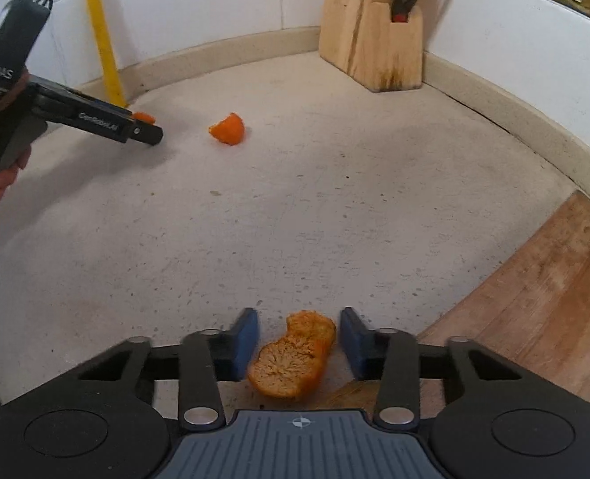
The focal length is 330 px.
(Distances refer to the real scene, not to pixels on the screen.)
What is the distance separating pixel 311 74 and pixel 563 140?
32.8 centimetres

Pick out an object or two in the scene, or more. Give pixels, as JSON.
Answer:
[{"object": "dark box", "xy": [13, 57]}]

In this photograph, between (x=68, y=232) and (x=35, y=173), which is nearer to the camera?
(x=68, y=232)

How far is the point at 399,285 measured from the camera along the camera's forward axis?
0.174 m

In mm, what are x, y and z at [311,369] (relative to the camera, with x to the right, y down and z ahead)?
(6, 49, 119)

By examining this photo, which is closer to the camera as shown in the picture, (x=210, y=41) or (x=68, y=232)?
(x=68, y=232)

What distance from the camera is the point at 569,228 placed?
0.542 ft

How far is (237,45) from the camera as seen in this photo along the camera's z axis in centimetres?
41.9

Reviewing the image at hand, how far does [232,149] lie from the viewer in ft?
0.912

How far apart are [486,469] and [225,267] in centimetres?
16.7

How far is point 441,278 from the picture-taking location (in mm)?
176

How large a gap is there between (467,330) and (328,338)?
62mm

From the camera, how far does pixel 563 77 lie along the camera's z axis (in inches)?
9.12

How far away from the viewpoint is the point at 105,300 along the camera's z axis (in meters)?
0.170

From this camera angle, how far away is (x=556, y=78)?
240 mm

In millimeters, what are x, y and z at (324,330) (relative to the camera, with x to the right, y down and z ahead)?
(12, 37, 131)

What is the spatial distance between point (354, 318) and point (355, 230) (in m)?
0.096
